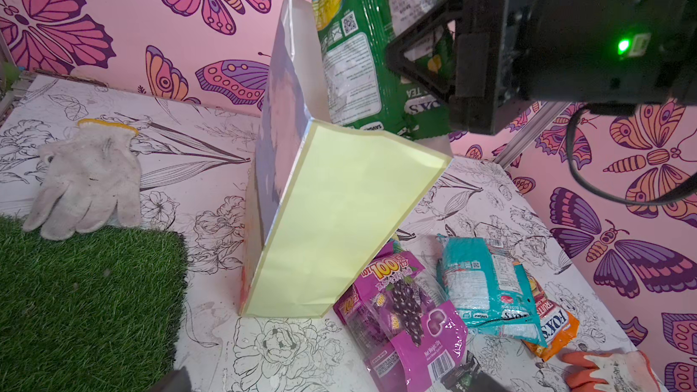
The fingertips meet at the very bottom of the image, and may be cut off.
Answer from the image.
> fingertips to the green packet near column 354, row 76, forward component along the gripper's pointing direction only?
19.8 cm
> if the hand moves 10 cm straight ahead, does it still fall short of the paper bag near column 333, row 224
yes
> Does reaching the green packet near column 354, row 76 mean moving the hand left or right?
right
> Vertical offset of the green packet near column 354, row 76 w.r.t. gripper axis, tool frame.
8.6 cm up
